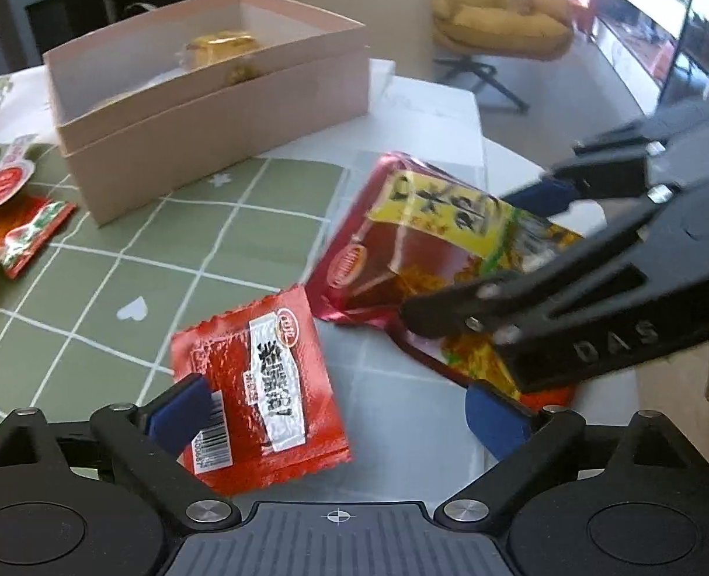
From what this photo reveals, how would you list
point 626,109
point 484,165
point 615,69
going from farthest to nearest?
point 615,69
point 626,109
point 484,165

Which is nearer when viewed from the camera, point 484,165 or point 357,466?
point 357,466

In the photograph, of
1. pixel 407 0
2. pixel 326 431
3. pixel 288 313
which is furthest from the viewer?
pixel 407 0

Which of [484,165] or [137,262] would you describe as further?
[484,165]

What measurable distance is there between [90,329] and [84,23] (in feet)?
7.564

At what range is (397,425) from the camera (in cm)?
15.5

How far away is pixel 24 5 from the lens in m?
1.707

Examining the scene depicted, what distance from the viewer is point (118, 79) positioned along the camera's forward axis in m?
0.311

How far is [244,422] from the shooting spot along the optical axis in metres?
0.137

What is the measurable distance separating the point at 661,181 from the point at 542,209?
77 millimetres

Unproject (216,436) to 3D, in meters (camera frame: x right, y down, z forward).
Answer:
(-0.046, 0.050, 0.136)

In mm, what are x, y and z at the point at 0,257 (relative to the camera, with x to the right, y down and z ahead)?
(-194, -16, 181)

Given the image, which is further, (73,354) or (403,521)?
(73,354)

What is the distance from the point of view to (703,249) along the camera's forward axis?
0.074 metres

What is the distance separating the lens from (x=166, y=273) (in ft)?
0.645

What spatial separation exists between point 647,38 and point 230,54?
3.329m

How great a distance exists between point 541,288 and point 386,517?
7.8 centimetres

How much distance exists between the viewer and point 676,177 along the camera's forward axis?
106mm

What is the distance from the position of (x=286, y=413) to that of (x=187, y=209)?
0.141m

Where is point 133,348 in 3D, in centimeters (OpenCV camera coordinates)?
(-9.5, 2.7, 17.0)

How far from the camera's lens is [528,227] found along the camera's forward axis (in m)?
0.179

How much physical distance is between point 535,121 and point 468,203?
2019 mm

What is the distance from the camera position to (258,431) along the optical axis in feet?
0.440
